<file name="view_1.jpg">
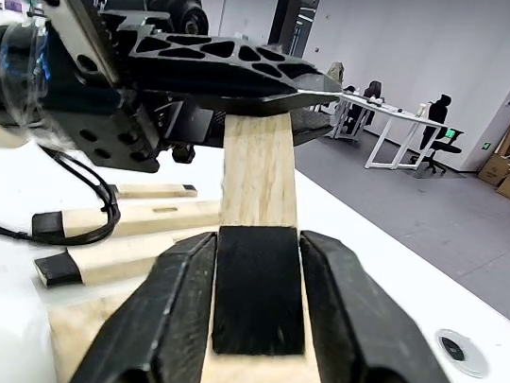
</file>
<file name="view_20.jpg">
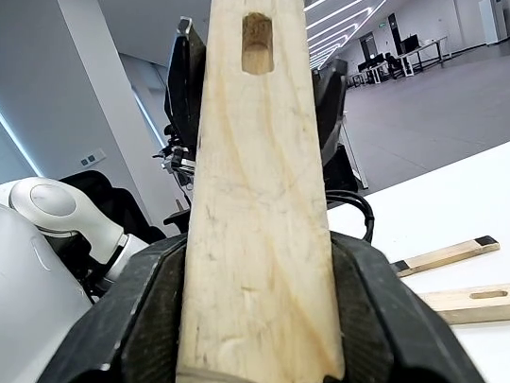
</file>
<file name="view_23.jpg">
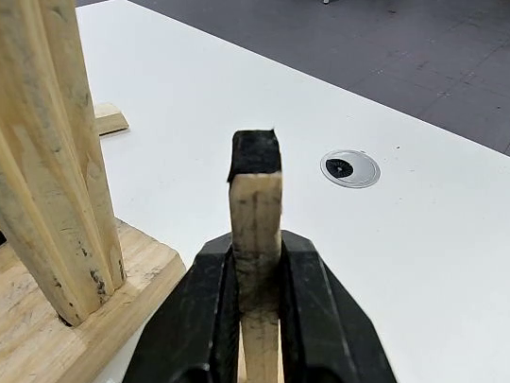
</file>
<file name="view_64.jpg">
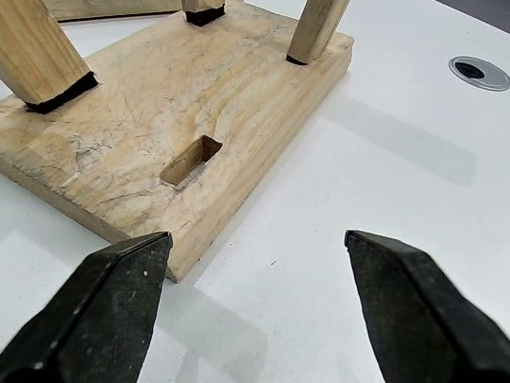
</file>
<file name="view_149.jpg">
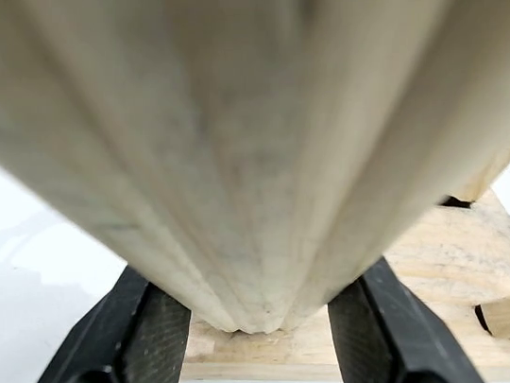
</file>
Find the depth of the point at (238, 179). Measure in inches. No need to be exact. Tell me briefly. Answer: Roughly 2in from the viewpoint.
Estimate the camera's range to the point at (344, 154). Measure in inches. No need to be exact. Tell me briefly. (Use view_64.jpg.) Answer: The camera is 8in from the point at (344, 154).
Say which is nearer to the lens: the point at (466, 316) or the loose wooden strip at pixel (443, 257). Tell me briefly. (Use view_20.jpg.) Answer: the point at (466, 316)
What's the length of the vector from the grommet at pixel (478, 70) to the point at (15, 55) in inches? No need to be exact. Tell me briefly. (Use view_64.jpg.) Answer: Estimated: 14in.
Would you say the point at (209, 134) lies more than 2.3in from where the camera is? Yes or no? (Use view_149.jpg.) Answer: no
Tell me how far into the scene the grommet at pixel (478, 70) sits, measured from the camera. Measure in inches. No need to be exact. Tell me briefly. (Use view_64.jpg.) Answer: About 11in.
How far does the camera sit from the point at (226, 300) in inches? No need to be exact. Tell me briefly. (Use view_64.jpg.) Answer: The point at (226, 300) sits about 5in away.
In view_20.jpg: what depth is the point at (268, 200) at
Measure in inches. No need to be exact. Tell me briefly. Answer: Approximately 3in.
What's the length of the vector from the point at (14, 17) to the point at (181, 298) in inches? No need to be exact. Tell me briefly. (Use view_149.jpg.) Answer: Straight line: 2in.
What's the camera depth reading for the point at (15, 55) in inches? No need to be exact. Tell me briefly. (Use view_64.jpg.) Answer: About 6in.
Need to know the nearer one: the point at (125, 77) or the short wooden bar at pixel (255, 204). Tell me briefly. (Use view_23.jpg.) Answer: The short wooden bar at pixel (255, 204) is closer.
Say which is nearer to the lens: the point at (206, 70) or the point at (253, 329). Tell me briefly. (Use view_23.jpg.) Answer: That would be the point at (253, 329).
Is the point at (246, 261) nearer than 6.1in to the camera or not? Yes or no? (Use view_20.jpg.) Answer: yes
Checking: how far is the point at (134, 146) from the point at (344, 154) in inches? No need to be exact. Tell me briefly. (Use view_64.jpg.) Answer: ~5in
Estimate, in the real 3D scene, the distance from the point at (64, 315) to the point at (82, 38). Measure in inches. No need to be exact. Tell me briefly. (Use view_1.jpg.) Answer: I get 7in.
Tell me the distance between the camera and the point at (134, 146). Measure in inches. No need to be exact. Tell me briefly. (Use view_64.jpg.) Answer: Roughly 6in from the viewpoint.
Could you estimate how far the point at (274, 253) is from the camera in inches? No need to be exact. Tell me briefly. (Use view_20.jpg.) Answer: Somewhere near 3in.
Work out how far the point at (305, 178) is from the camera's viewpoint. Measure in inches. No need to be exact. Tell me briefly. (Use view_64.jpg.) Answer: That's 7in.
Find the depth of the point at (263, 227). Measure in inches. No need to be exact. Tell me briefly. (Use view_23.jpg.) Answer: Close to 3in.
